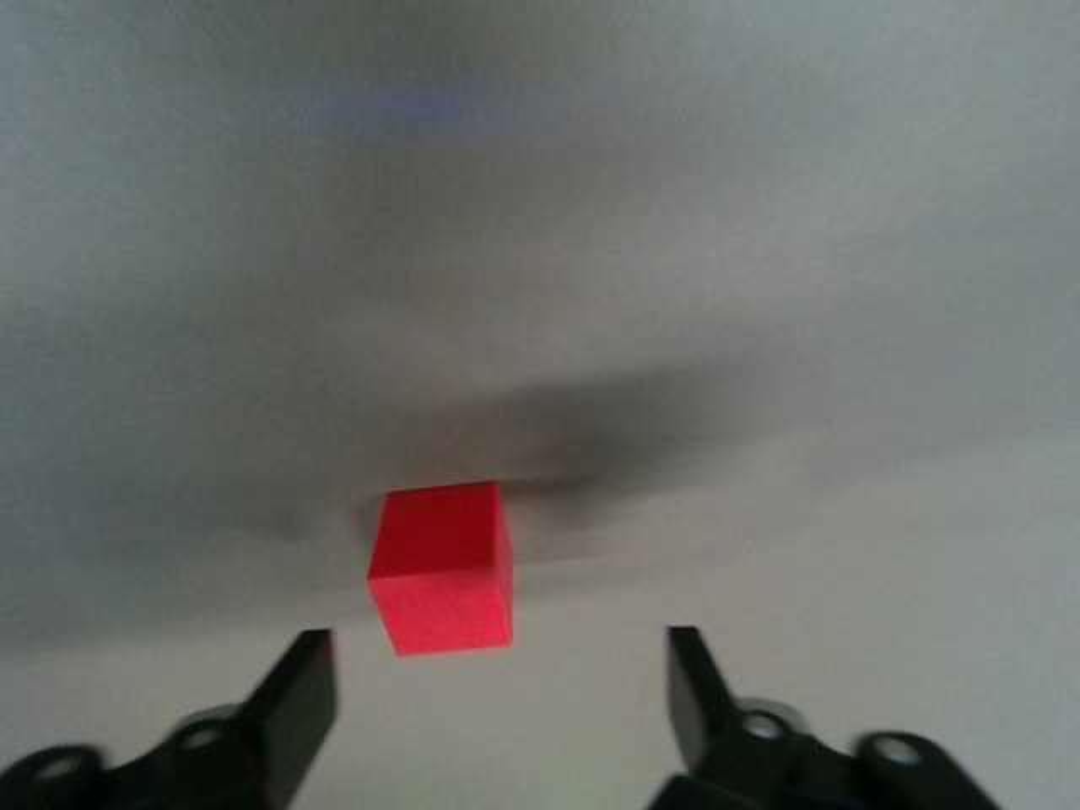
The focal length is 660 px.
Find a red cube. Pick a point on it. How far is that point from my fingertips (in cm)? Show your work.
Where the fingertips would meet: pixel (501, 645), depth ≈ 16.4 cm
Red cube: pixel (444, 567), depth ≈ 18.2 cm
Forward = object depth - fingertip depth = 18.2 - 16.4 = 1.8 cm
Right of the fingertips ≈ -1.7 cm
Down from the fingertips ≈ -1.5 cm
Total distance = √(forward² + right² + down²) = √(1.8² + (-1.7)² + (-1.5)²) = 2.9 cm
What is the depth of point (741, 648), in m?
0.26
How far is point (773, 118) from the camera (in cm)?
14.5
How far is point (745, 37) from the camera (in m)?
0.14
